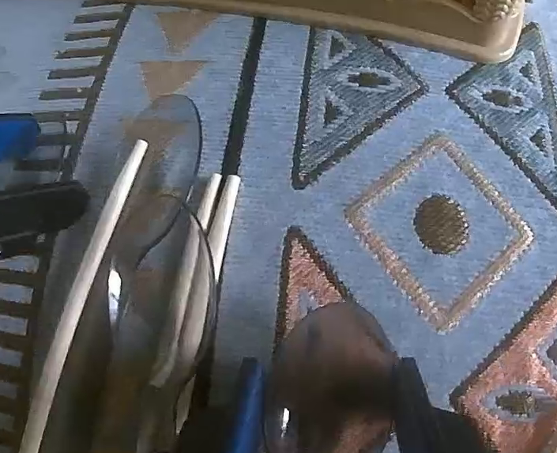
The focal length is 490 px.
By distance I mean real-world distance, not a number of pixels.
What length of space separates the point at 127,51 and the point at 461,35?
0.420ft

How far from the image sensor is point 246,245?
144mm

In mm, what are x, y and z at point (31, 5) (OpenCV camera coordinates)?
(-128, -113, 208)

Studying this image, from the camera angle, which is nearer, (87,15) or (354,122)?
(354,122)

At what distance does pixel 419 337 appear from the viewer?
127 millimetres

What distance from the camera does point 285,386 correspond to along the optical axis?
0.407 feet

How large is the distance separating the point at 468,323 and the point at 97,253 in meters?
0.112

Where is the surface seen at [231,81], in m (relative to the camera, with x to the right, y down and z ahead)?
(-0.018, -0.052, 0.168)

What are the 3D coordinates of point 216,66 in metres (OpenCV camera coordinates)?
(-0.023, -0.059, 0.172)

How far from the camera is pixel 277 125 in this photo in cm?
15.8

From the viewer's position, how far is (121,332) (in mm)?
138

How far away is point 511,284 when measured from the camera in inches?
5.10

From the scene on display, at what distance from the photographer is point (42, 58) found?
7.47 inches

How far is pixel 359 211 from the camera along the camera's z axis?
144mm

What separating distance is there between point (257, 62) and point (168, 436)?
128 mm

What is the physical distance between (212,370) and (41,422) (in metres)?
0.058

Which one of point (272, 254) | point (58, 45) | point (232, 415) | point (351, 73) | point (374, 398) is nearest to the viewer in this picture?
point (232, 415)

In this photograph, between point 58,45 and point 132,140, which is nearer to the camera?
point 132,140

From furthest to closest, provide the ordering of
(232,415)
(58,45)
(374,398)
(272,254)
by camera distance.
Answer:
(58,45) → (272,254) → (374,398) → (232,415)

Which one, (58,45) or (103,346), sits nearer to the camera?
(103,346)

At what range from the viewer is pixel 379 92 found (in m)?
0.159

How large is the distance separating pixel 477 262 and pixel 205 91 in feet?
0.355

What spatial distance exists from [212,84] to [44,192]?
0.071 metres
